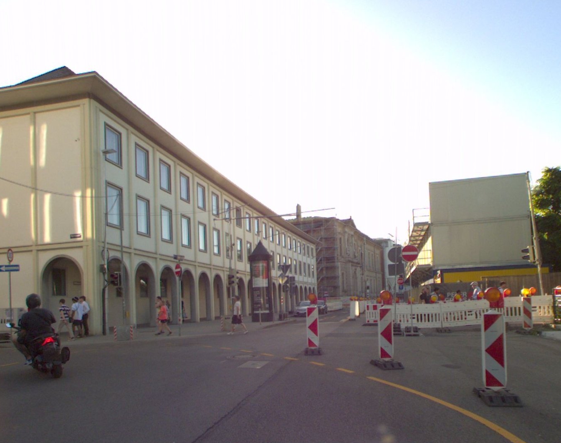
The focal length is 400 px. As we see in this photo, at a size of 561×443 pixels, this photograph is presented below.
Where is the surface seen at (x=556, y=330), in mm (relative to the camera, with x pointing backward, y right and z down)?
(-12254, 8820, 3422)

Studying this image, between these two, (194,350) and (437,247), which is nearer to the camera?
(194,350)

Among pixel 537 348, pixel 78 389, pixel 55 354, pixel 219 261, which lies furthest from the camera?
pixel 219 261

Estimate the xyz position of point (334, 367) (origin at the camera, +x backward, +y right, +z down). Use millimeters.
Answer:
(-7755, 1106, 2898)

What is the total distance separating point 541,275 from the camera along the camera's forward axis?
59.9 feet

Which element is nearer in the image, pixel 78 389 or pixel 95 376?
pixel 78 389

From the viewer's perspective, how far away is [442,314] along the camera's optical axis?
49.3ft

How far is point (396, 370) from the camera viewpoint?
7385mm

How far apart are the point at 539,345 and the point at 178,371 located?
9.15 meters

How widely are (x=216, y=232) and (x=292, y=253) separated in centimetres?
2419

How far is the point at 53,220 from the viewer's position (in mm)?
19798

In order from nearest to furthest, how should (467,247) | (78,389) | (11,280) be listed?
(78,389) < (11,280) < (467,247)

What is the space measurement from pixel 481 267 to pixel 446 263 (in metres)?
3.54

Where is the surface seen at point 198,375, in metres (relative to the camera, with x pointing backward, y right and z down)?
(-7.48, -1.57, 2.93)

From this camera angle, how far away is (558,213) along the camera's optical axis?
3074cm

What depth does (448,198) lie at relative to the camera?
27.0 meters

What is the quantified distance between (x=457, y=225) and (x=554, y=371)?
21003 mm

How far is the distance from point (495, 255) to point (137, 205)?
2262 cm

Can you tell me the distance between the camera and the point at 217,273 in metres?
32.9

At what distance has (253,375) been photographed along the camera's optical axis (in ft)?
24.2

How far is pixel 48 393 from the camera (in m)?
6.44

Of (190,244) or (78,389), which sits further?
(190,244)

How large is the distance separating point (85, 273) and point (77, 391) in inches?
528
